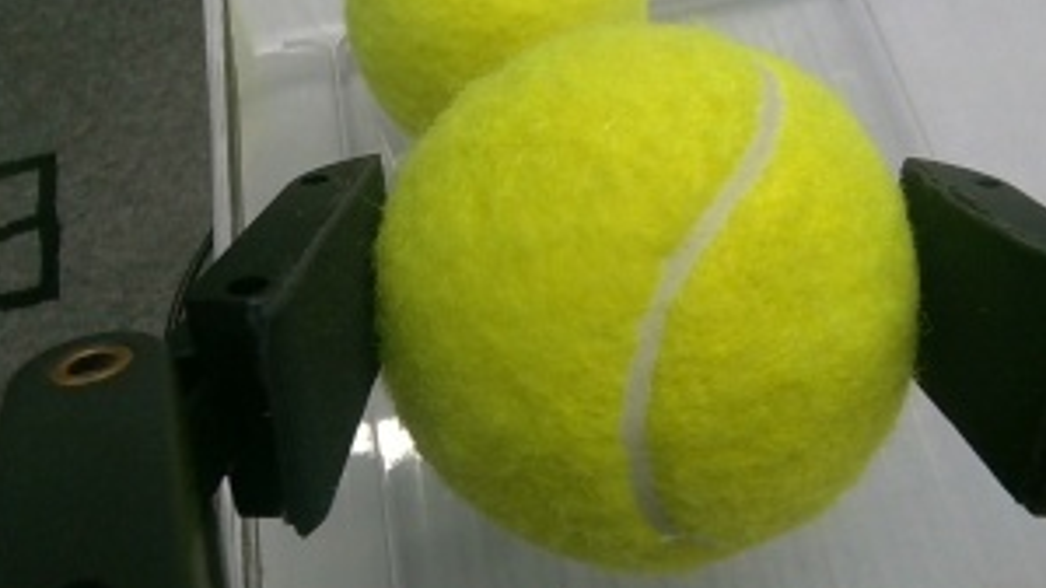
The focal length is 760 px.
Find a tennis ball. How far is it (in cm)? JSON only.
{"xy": [645, 257], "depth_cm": 7.9}
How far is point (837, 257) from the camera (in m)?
0.083
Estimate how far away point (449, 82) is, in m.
0.152
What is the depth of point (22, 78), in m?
1.004
